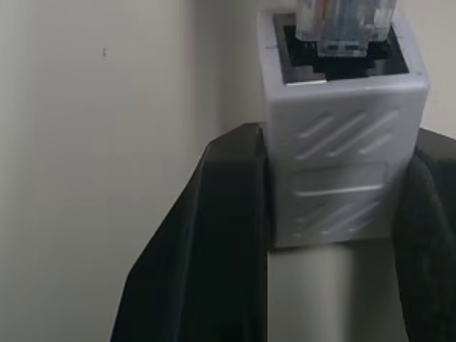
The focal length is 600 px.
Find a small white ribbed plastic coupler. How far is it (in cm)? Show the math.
Position in the image: (341, 148)
Edge pixels: (265, 130), (420, 119)
Size in pixels = sqrt((420 - 265)^2 + (130 - 119)^2) = 155 px
True size ≈ 2.0 cm
Distance = focal length * true size / size in pixels = 600 * 2.0 / 155 = 7.7 cm
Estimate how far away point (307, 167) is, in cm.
8.2
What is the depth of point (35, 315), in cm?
9.1
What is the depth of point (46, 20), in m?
0.114
